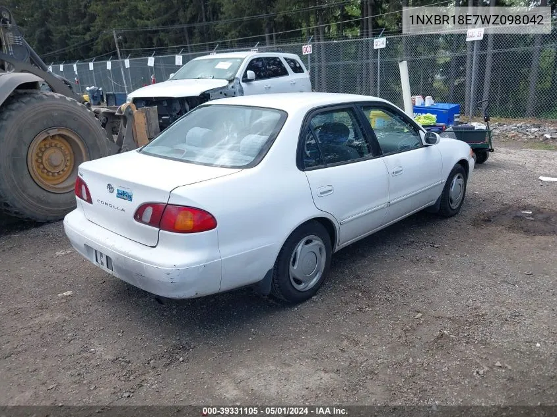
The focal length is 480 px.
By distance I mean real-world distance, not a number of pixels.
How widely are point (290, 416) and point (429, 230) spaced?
134 inches

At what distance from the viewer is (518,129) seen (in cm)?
1243

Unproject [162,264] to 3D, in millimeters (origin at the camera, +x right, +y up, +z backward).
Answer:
(-734, -356, -3072)

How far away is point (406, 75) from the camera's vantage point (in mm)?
8822

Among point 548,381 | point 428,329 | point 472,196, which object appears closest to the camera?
point 548,381

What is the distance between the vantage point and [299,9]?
21735 millimetres

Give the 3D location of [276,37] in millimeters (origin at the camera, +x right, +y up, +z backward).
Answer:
(-83, 8633, -24391)

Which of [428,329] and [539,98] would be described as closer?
[428,329]

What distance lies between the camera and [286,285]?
367 centimetres

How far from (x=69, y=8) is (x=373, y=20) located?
34.2 m

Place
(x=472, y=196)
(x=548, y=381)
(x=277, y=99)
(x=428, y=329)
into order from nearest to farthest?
(x=548, y=381) < (x=428, y=329) < (x=277, y=99) < (x=472, y=196)

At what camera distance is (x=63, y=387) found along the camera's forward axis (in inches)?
116

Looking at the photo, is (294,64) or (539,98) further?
(539,98)

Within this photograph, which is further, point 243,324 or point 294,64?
point 294,64

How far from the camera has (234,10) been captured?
24436 mm

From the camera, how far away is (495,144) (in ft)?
37.1

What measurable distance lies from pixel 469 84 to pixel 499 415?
43.0 feet

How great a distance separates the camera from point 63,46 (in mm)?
44331

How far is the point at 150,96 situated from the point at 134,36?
29763mm

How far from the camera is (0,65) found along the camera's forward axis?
645 cm

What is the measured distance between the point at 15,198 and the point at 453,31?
499 inches

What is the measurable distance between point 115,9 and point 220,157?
39522 mm

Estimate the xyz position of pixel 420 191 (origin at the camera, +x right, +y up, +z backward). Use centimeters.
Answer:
(146, 18, -502)
